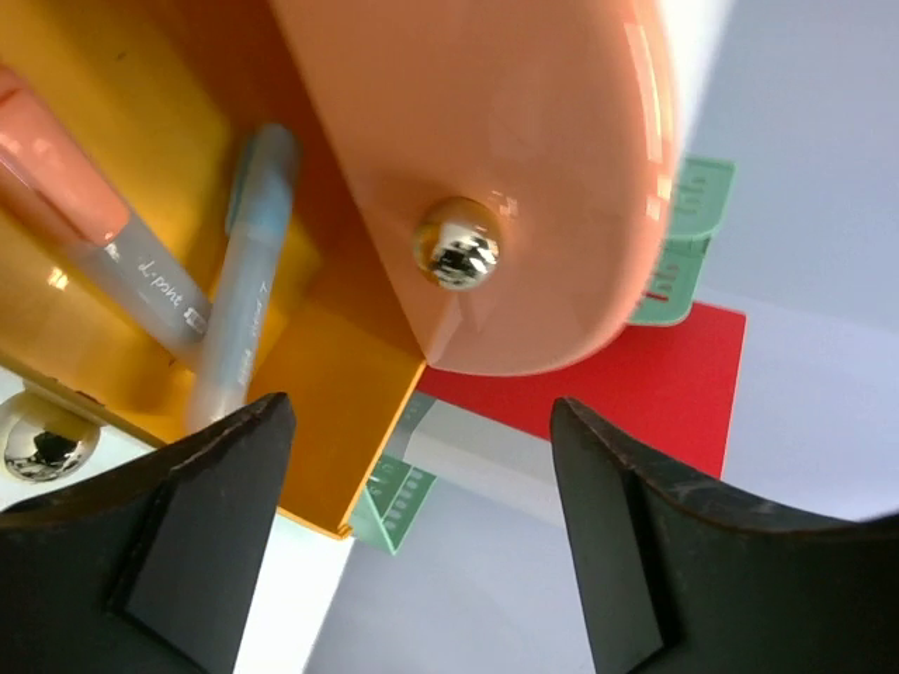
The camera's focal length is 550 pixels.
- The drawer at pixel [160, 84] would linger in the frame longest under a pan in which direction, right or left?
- left
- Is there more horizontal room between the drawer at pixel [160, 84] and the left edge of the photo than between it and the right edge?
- no
